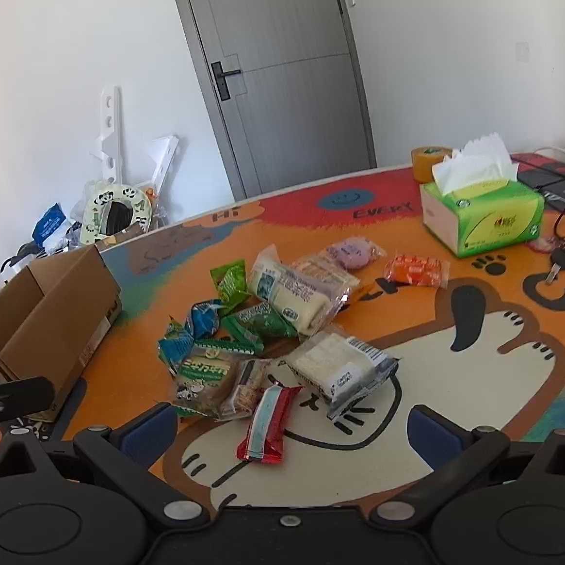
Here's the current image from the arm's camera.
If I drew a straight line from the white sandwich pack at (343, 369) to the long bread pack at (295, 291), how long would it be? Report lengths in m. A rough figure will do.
~0.10 meters
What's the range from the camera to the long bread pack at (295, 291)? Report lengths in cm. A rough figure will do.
Roughly 32 centimeters from the viewpoint.
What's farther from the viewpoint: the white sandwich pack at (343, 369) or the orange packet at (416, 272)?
The orange packet, I'd say.
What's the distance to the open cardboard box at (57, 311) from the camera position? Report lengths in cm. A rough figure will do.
Close to 33 centimeters.
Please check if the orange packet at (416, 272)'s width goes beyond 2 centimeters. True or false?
true
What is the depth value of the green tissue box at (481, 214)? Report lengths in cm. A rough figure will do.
Looks like 34 centimeters.
